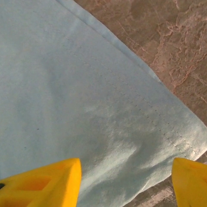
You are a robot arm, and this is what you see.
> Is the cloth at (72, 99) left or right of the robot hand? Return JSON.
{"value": "left"}
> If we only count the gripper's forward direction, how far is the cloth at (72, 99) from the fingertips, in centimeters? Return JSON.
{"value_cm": 4.1}
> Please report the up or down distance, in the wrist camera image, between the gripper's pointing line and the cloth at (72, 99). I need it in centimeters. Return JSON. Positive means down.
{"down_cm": -2.1}
